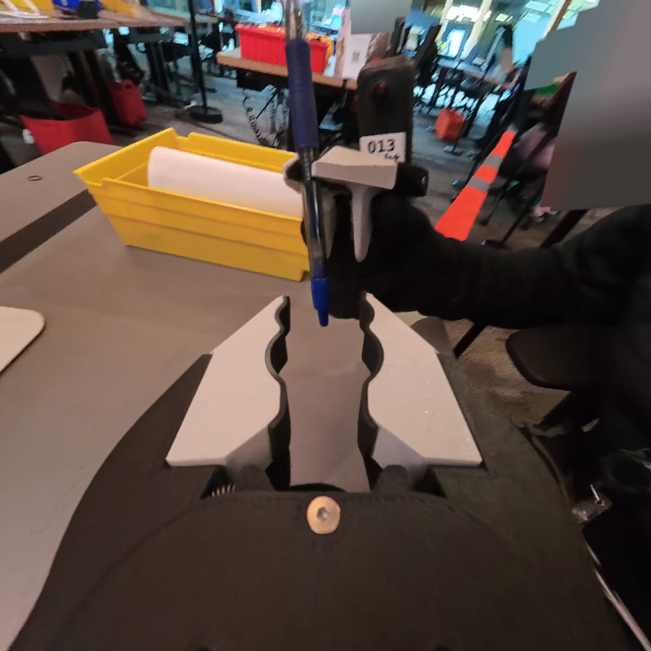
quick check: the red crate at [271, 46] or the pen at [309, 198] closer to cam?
Going with the pen.
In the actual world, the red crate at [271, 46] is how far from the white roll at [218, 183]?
They're about 57.5 inches apart.
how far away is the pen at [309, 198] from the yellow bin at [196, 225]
Close to 10.8 inches.
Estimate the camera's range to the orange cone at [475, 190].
Somewhere near 60.2 inches.
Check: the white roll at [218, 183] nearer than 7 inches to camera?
Nope
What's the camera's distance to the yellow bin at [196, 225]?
I'd estimate 13.7 inches.
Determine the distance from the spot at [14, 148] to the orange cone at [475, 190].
Roughly 126.9 inches.
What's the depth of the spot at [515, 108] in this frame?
Close to 82.4 inches.
